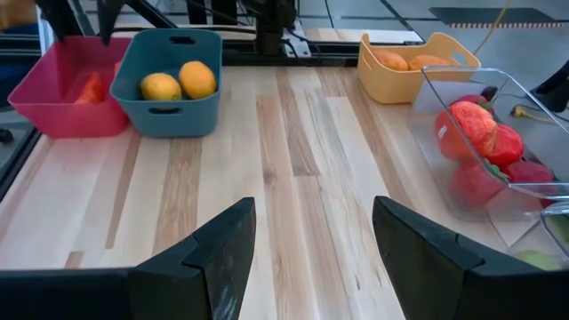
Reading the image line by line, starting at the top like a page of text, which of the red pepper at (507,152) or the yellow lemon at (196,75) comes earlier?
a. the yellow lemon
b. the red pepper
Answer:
a
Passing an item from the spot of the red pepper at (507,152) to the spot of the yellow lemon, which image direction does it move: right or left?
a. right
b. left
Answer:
b
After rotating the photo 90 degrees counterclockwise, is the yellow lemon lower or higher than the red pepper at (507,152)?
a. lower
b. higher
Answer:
a
